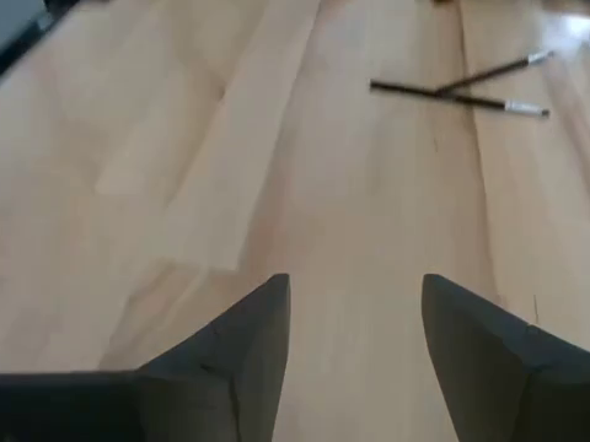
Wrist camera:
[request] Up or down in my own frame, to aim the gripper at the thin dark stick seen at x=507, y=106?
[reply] In the gripper's own frame, pointing straight at the thin dark stick seen at x=507, y=106 requires the gripper to move up.
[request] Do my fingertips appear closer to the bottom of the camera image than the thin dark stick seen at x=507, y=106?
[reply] Yes.
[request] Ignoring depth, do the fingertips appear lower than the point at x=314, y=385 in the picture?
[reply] No.
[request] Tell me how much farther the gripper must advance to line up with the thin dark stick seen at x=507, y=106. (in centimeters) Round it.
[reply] Looks like 23 cm.
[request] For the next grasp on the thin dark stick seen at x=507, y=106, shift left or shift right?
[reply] For the thin dark stick seen at x=507, y=106, it's right.
